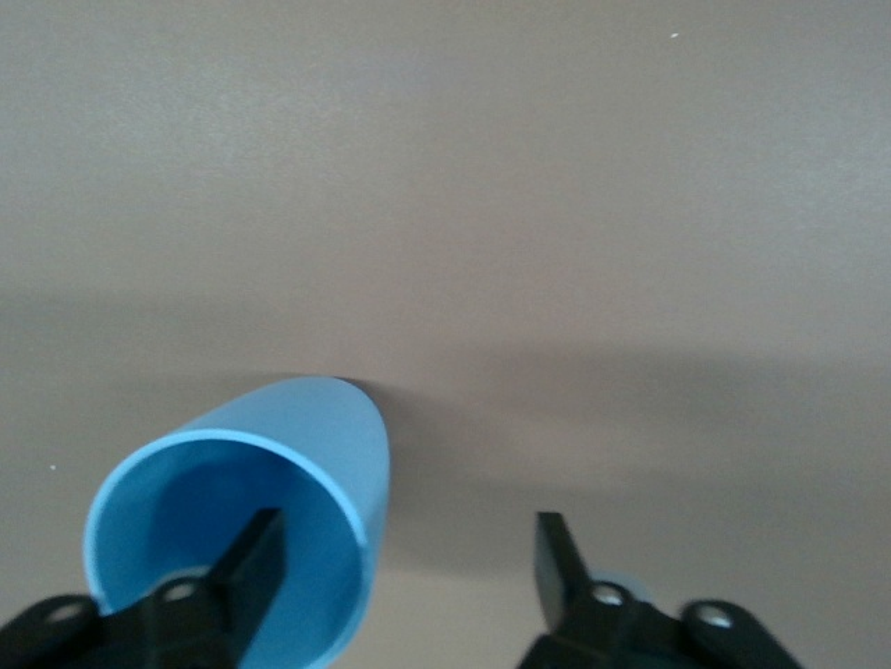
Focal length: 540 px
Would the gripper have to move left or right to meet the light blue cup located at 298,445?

Left, that's it.

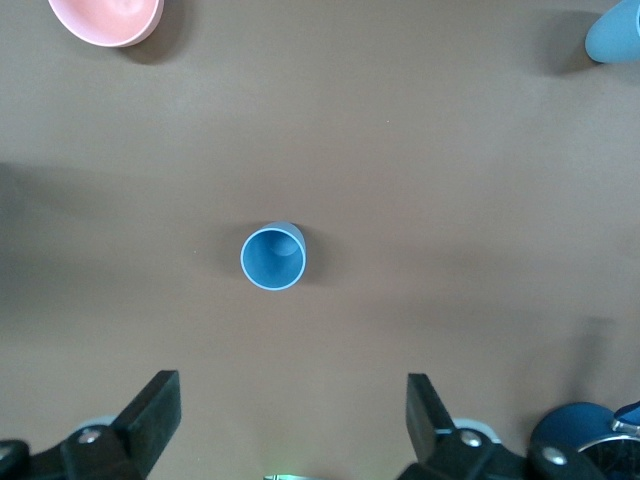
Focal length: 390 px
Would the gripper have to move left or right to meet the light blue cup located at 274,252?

Left, that's it.

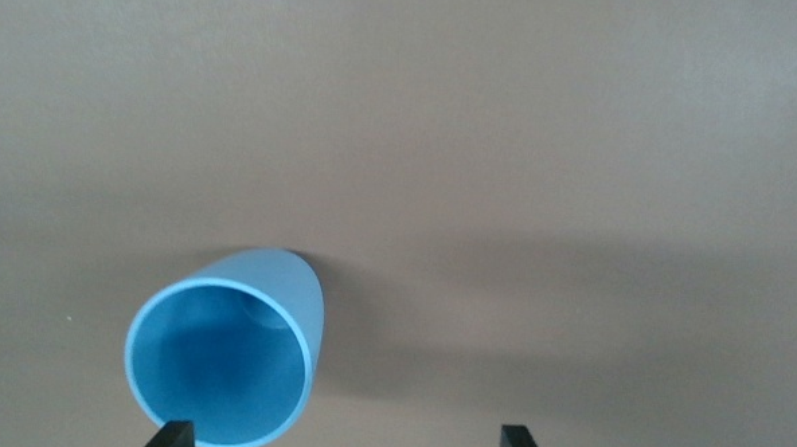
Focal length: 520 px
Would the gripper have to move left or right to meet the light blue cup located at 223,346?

Left, that's it.

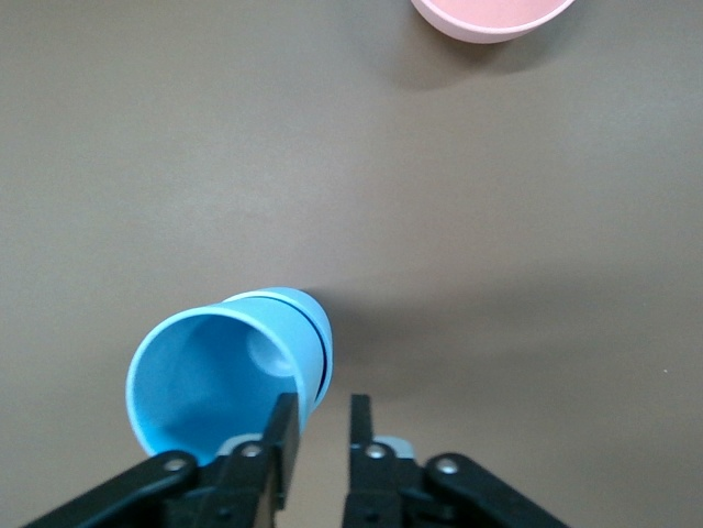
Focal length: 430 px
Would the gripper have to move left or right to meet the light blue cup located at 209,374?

Left, that's it.

